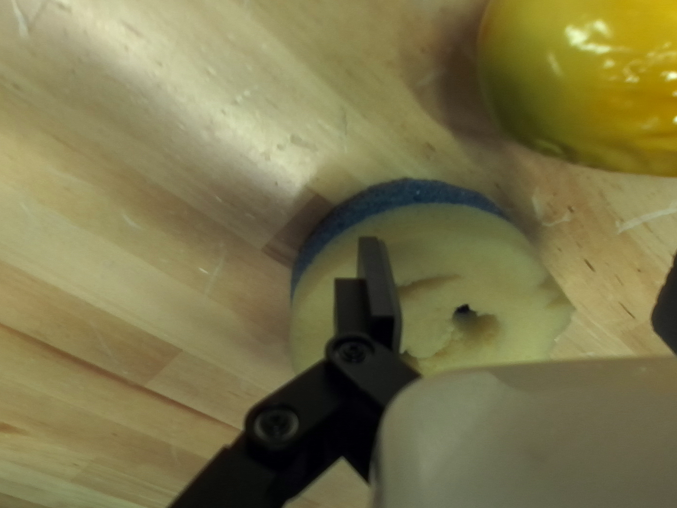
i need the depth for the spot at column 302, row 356 Around 18.7 centimetres.
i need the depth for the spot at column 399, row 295 Around 17.3 centimetres.
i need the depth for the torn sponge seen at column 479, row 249 Around 16.7 centimetres.
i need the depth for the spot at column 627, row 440 Around 6.8 centimetres.
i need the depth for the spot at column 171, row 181 Around 18.3 centimetres.
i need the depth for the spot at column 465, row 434 Around 6.9 centimetres.
